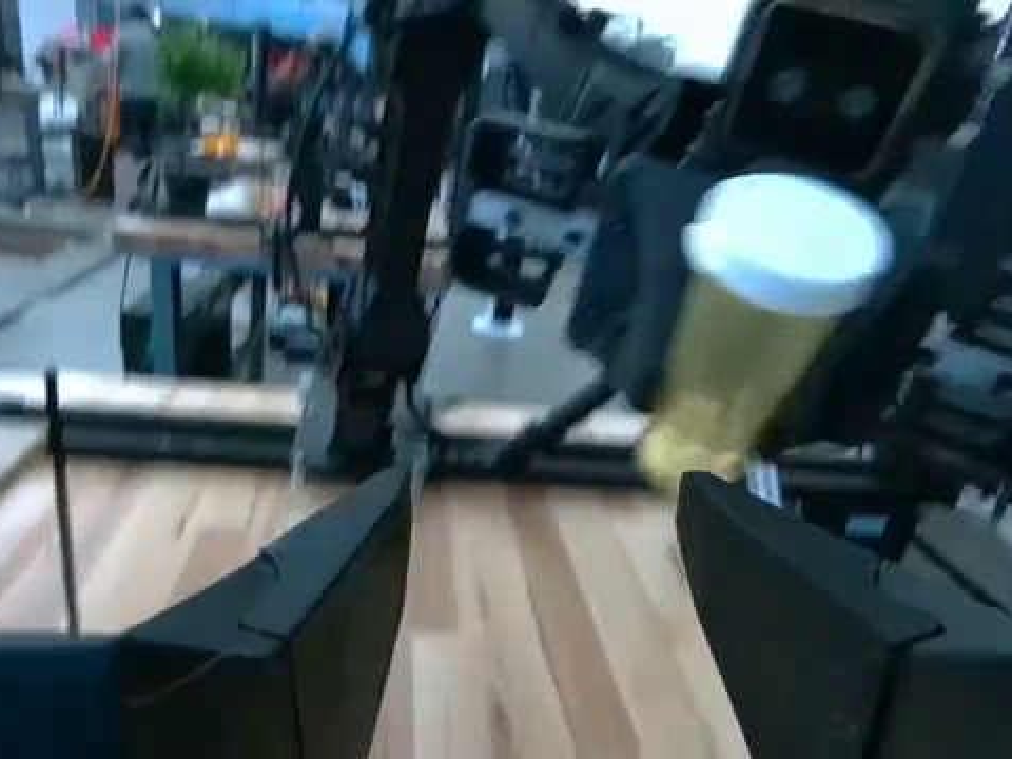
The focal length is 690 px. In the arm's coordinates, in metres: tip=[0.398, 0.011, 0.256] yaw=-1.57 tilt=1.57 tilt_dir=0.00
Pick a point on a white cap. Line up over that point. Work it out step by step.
White cap: at (789, 241)
Where the gripper would land: below the image
Offset right in the image ≈ 0.041 m
Offset up in the image ≈ 0.036 m
Image right, in the arm's axes = (cos(yaw), sin(yaw)) = (cos(-1.57), sin(-1.57)) = (0.001, -1.000)
Image up, in the arm's axes = (-sin(yaw), cos(yaw)) = (1.000, 0.001)
Move = offset right · image right + offset up · image up = 0.041 · (0.001, -1.000) + 0.036 · (1.000, 0.001) = (0.036, -0.041) m
Target = tip + move = (0.398, 0.011) + (0.036, -0.041) = (0.434, -0.030) m
Length of the move = √(0.036² + (-0.041)²) = 0.055 m
Lined up to begin with (within 0.02 m)? 0.055 ≥ 0.02, so no
